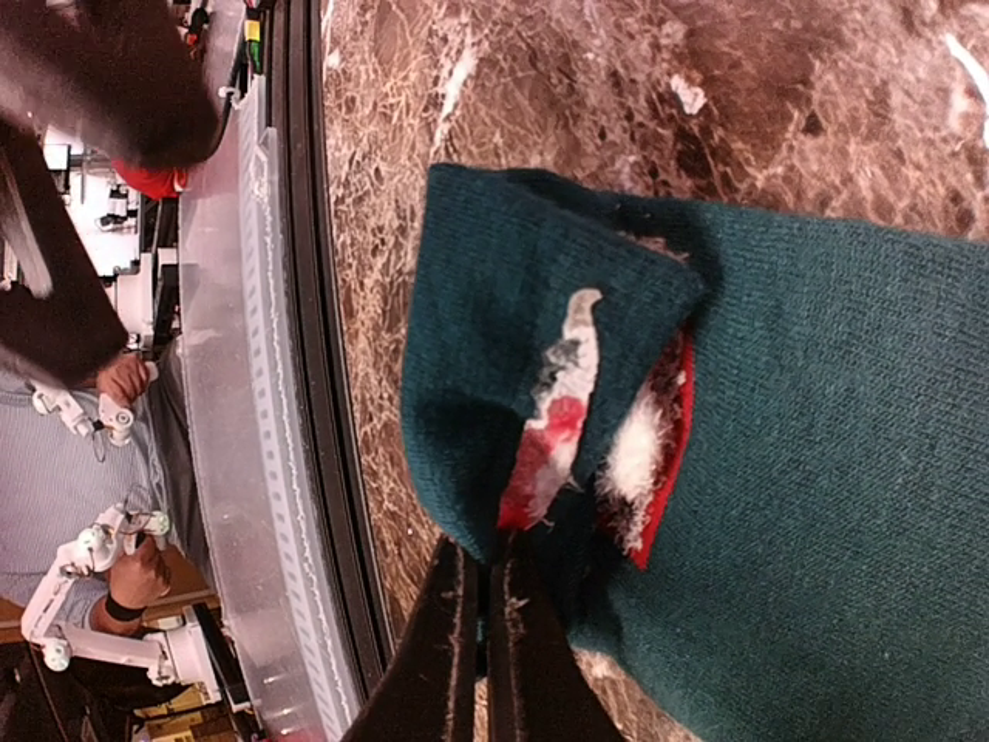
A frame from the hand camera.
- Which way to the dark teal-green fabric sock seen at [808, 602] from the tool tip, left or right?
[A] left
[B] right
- B
